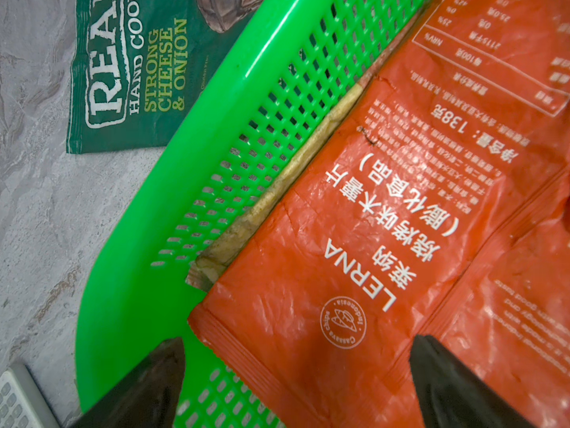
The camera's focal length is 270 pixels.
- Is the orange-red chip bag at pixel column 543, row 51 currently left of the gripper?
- Nope
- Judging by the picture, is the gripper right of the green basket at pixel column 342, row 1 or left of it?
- Left
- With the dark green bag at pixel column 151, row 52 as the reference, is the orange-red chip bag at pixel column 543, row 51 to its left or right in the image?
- Right
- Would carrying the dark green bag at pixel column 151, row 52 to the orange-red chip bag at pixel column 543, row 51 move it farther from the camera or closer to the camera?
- Closer
